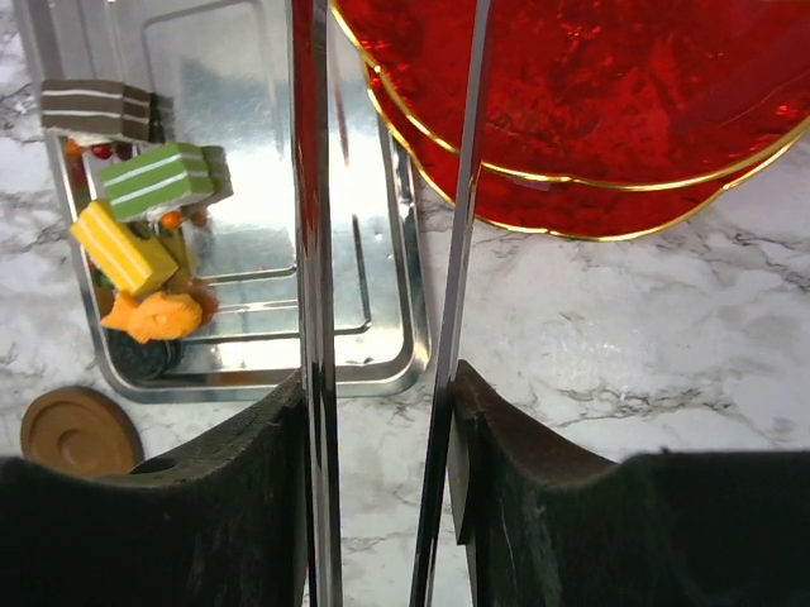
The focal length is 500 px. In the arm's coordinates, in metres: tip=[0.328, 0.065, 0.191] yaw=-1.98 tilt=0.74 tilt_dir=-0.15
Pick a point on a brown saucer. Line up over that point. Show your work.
Brown saucer: pixel (77, 433)
Where the gripper would land: (454, 288)
Error right in the image: about -0.306 m
Error up in the image: about -0.125 m
Image right, in the arm's axes = (cos(yaw), sin(yaw)) = (cos(-1.98), sin(-1.98)) = (-0.398, -0.917)
Image up, in the arm's axes = (-sin(yaw), cos(yaw)) = (0.917, -0.398)
Move = error right * image right + error up * image up = -0.306 * (-0.398, -0.917) + (-0.125) * (0.917, -0.398) = (0.007, 0.330) m
New position = tip + move = (0.328, 0.065) + (0.007, 0.330) = (0.335, 0.395) m
Length of the move = sqrt(0.007^2 + 0.330^2) = 0.330 m
Lined up before moving (within 0.02 m)? 0.330 >= 0.02, so no
